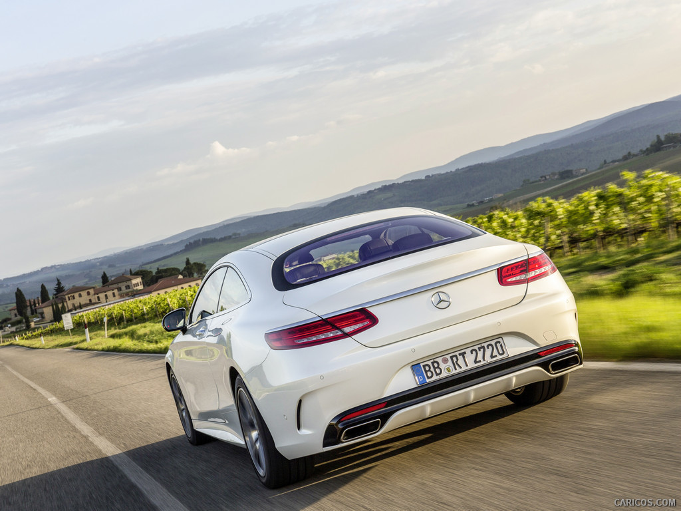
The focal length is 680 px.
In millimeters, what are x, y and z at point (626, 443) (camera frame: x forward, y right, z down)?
(3883, 1622, 1067)

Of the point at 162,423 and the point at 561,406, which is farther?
the point at 162,423

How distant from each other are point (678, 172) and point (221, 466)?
12.8 meters

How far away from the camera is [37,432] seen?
9141mm

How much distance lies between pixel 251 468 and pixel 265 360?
1.62 metres

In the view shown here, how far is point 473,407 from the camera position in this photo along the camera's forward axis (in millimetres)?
5418

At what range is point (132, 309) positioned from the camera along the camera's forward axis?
58000 millimetres

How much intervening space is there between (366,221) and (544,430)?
1.94 m

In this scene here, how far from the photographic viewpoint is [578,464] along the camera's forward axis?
3693 millimetres

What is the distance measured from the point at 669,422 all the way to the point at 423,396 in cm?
154

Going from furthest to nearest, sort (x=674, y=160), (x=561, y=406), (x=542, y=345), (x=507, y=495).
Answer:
(x=674, y=160)
(x=561, y=406)
(x=542, y=345)
(x=507, y=495)

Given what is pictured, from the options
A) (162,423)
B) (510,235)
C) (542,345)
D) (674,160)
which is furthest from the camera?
(674,160)

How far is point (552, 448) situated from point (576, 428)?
384 mm

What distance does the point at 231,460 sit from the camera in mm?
5656

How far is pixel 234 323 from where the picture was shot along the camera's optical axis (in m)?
4.59

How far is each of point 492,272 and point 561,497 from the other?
4.40 ft

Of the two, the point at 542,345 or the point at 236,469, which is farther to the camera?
the point at 236,469

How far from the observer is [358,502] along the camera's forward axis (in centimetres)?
386

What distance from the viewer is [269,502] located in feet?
13.9

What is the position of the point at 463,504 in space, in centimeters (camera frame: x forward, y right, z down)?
(346, 63, 126)

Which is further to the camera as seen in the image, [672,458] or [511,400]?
[511,400]

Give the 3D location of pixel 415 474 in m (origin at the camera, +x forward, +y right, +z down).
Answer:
(4.12, 0.45, 1.32)

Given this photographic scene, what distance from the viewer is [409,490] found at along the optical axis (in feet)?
12.7
